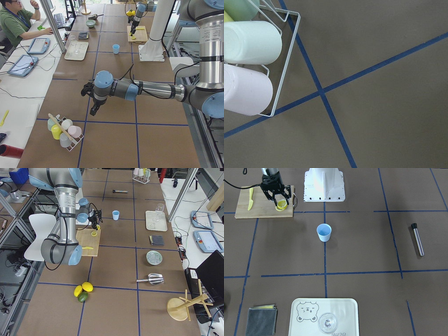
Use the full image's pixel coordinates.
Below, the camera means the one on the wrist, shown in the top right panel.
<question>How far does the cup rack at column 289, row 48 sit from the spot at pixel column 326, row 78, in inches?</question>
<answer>4.0in.</answer>
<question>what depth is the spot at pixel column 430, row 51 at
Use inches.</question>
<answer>16.6in.</answer>
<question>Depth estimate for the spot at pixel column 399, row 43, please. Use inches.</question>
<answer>16.8in.</answer>
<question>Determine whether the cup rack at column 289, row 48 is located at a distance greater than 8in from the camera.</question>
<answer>Yes.</answer>
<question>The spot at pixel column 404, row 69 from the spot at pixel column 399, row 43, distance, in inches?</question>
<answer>2.2in.</answer>
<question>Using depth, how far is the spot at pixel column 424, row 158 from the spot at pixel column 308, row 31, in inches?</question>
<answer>13.5in.</answer>
